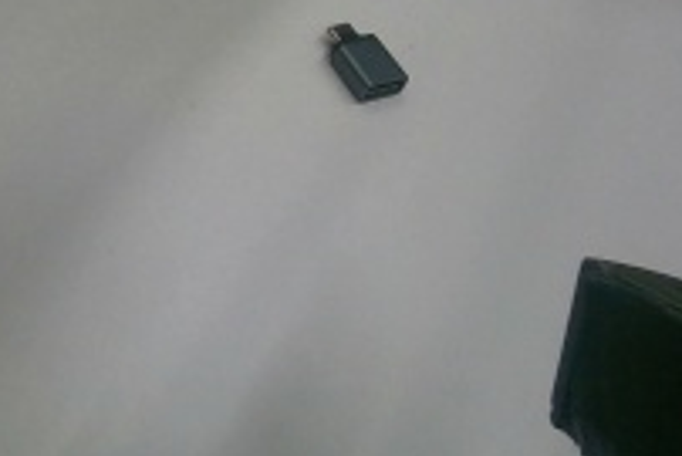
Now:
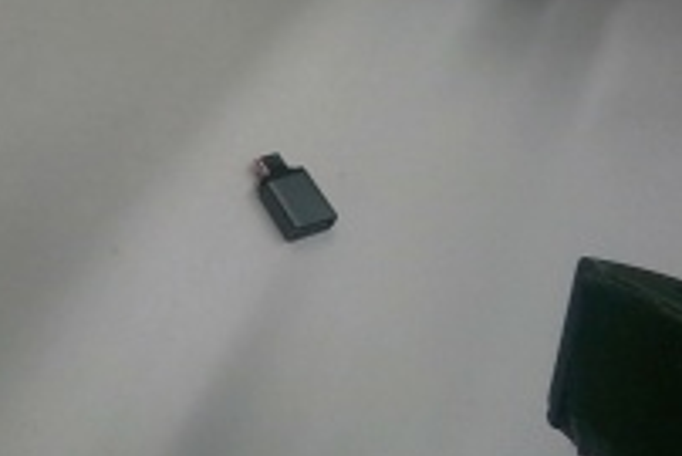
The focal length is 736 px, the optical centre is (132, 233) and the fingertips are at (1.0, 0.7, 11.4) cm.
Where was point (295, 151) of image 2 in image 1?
[366, 18]
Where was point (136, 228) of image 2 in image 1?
[213, 87]
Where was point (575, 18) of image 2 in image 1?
out of view
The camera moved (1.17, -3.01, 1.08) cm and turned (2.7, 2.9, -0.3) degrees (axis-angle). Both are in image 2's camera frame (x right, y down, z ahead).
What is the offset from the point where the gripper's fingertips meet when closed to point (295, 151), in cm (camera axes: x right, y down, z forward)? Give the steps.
Same point in image 1: (366, 18)
Lens distortion: small
With the camera's turn undone = (366, 18) rotated by (-2.7, -2.9, 0.3) degrees = (324, 59)
Parallax in y = 59 - 151 = -92 px
Pixels from centre = 59 - 233 = -174 px
Depth = (focal length * move down - pixels from centre * move ahead) / parallax = (736 * (-3.01) - (-174) * 1.08) / (-92) = (-2215.36 - (-187.92)) / (-92) = -2027.44 / (-92) = 22.0 cm
Right of the camera = (x - centre x) * depth / focal length = (295 - 132) * 22.0 / 736 = 4.9 cm
Down from the camera = (y - centre y) * depth / focal length = (151 - 233) * 22.0 / 736 = -2.5 cm
Offset = (right, down, depth) - fingertips = (4.9, -2.5, 22.0) - (1.0, 0.7, 11.4) = (3.9, -3.2, 10.6) cm
Between the fingers? no
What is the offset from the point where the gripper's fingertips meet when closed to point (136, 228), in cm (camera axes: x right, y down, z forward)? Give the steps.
Same point in image 1: (213, 87)
Lens distortion: small
With the camera's turn undone = (213, 87) rotated by (-2.7, -2.9, 0.3) degrees = (176, 124)
Parallax in y = 124 - 228 = -104 px
Pixels from centre = 124 - 233 = -109 px
Depth = (focal length * move down - pixels from centre * move ahead) / parallax = (736 * (-3.01) - (-109) * 1.08) / (-104) = (-2215.36 - (-117.72)) / (-104) = -2097.64 / (-104) = 20.2 cm
Right of the camera = (x - centre x) * depth / focal length = (136 - 132) * 20.2 / 736 = 0.1 cm
Down from the camera = (y - centre y) * depth / focal length = (228 - 233) * 20.2 / 736 = -0.1 cm
Offset = (right, down, depth) - fingertips = (0.1, -0.1, 20.2) - (1.0, 0.7, 11.4) = (-0.9, -0.8, 8.8) cm
Between the fingers? no
